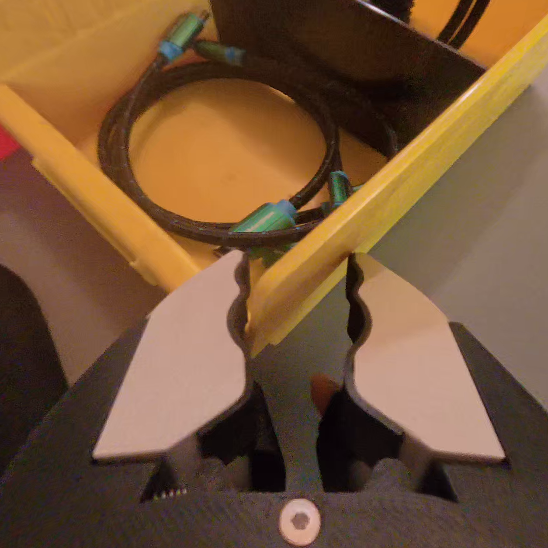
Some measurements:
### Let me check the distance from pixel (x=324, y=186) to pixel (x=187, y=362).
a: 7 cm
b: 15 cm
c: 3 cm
b

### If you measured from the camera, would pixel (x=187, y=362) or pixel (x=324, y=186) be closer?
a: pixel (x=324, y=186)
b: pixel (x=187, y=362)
b

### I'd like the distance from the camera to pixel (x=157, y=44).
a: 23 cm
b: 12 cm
a

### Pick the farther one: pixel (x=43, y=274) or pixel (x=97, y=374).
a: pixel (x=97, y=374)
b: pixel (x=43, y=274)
b

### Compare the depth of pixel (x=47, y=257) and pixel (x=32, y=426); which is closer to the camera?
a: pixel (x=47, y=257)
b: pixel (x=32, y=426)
b

